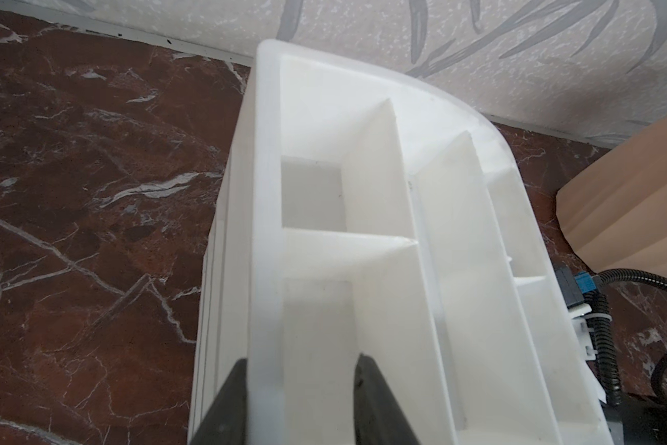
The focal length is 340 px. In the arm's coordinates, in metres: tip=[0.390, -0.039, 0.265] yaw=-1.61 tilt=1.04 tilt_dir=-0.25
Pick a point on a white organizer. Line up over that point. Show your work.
White organizer: pixel (376, 247)
Spot straight below the gripper: (211, 391)
Offset right in the picture ≈ 0.046 m
Offset up in the picture ≈ 0.051 m
Picture right, in the arm's axes = (cos(yaw), sin(yaw)) = (cos(-1.61), sin(-1.61)) = (-0.039, -0.999)
Picture up, in the arm's axes = (-sin(yaw), cos(yaw)) = (0.999, -0.039)
Move = offset right · picture right + offset up · picture up = 0.046 · (-0.039, -0.999) + 0.051 · (0.999, -0.039) = (0.049, -0.048) m
Goal = tip + move = (0.390, -0.039) + (0.049, -0.048) = (0.439, -0.087) m
Distance to move = √(0.049² + (-0.048)²) = 0.069 m
Already lined up (within 0.02 m)? 0.069 ≥ 0.02, so no
